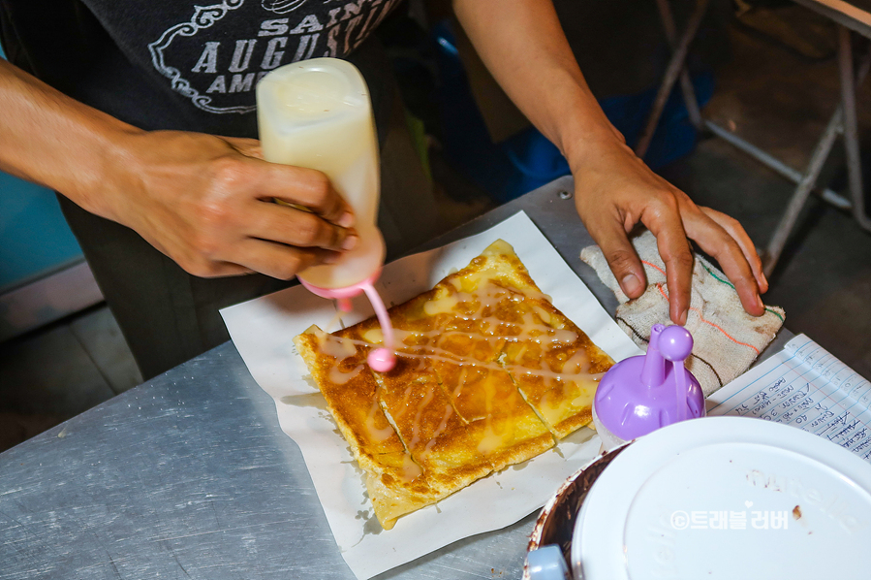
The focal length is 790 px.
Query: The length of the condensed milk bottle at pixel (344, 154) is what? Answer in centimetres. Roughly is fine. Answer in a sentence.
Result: Taking its longest dimension, the condensed milk bottle at pixel (344, 154) measures about 18cm.
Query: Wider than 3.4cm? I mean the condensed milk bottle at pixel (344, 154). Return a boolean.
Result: true
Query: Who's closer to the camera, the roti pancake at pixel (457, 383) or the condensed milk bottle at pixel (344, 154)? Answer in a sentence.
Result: Between the roti pancake at pixel (457, 383) and the condensed milk bottle at pixel (344, 154), the one more in the foreground is the condensed milk bottle.
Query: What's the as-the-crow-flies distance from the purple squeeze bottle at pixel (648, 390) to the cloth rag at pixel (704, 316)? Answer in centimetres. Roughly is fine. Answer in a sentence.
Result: distance from the purple squeeze bottle at pixel (648, 390) to the cloth rag at pixel (704, 316) is roughly 19cm
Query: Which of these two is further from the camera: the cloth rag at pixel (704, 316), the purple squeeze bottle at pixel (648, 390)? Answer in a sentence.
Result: Of the cloth rag at pixel (704, 316) and the purple squeeze bottle at pixel (648, 390), the more distant from the viewpoint is the cloth rag.
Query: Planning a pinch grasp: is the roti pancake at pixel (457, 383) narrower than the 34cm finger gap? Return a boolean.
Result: true
